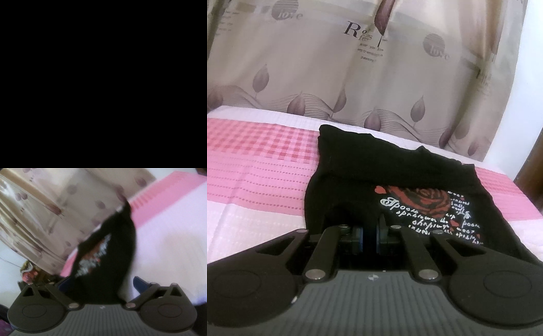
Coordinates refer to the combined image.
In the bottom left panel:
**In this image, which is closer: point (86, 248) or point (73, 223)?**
point (86, 248)

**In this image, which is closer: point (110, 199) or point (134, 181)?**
point (134, 181)

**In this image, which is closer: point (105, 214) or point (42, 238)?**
point (105, 214)

